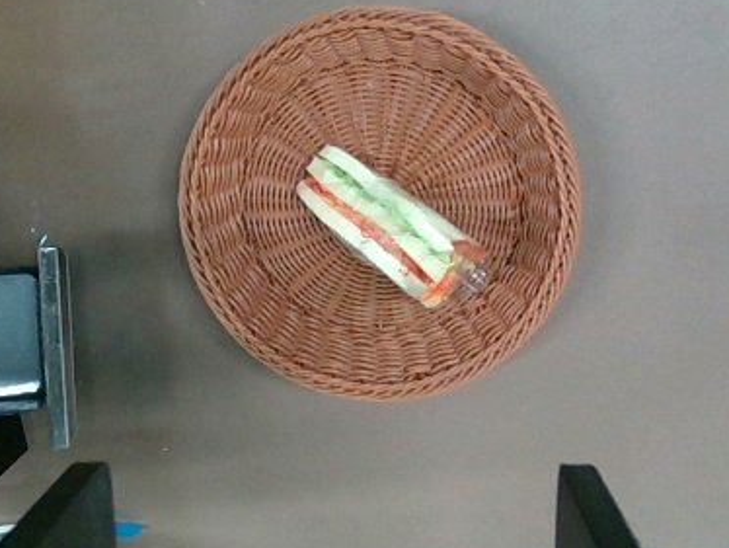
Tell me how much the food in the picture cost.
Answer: The photo can't tell me its price.
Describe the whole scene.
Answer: A round, brown woven basket holding a wrapped sandwich sits on a plain grey surface. Part of a dark metallic object shows at the left edge, and two dark gripper fingers reach in from the bottom. A small bit of something blue is visible near the lower left.
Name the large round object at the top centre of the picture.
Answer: It is a brown woven basket.
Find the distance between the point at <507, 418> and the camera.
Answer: roughly 65 cm
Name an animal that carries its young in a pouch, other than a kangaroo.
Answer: A koala carries its young in a pouch.
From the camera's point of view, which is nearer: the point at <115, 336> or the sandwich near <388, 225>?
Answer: the sandwich near <388, 225>
